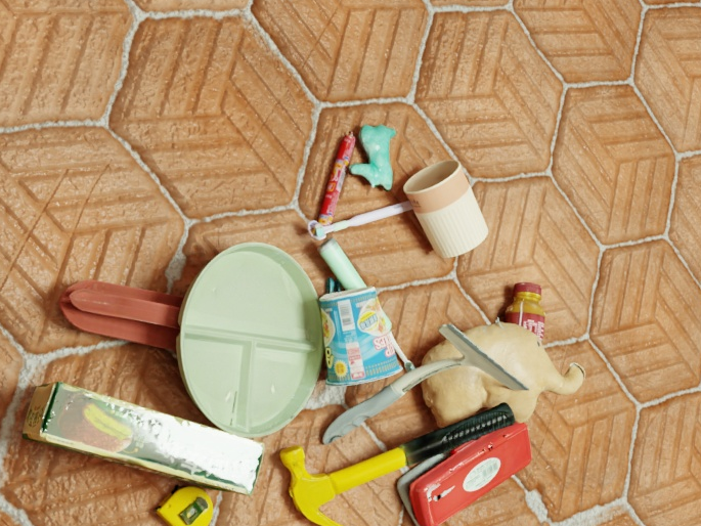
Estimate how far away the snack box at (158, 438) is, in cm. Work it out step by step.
Opposite edges: (28, 406), (259, 469)
Real span across the view: about 26.0 cm
Apparent span = sqrt((259 - 28)^2 + (469 - 406)^2) = 239 px
Focal length: about 940 px
Distance = focal length * real span / apparent span = 940 * 26.0 / 239 = 102.3 cm
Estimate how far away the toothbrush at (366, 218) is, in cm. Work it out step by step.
Opposite edges: (308, 231), (411, 209)
Real span across the view: about 13.8 cm
Apparent span = sqrt((411 - 308)^2 + (231 - 209)^2) = 105 px
Distance = focal length * real span / apparent span = 940 * 13.8 / 105 = 123.5 cm
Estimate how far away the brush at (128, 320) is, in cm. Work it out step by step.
Opposite edges: (60, 298), (179, 324)
Real span across the view: about 13.6 cm
Apparent span = sqrt((179 - 60)^2 + (324 - 298)^2) = 122 px
Distance = focal length * real span / apparent span = 940 * 13.6 / 122 = 104.8 cm
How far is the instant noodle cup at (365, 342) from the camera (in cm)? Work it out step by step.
Opposite edges: (353, 289), (364, 383)
Real span across the view: about 11.7 cm
Apparent span = sqrt((364 - 353)^2 + (383 - 289)^2) = 95 px
Distance = focal length * real span / apparent span = 940 * 11.7 / 95 = 115.8 cm
